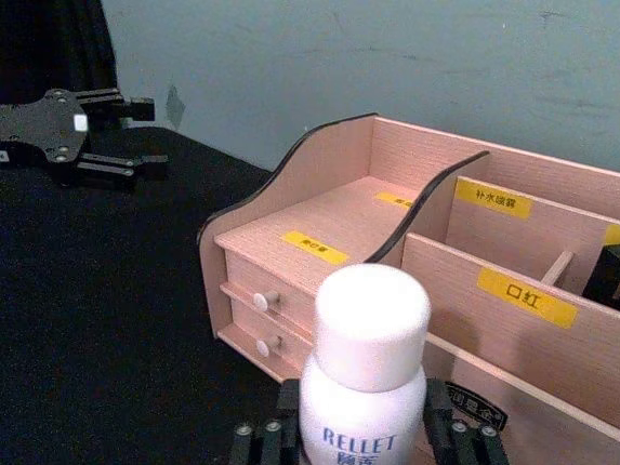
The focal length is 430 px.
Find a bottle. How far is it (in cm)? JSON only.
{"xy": [364, 377], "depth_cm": 11.9}
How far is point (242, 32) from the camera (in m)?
0.566
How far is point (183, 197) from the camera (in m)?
0.534
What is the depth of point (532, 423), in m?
0.175
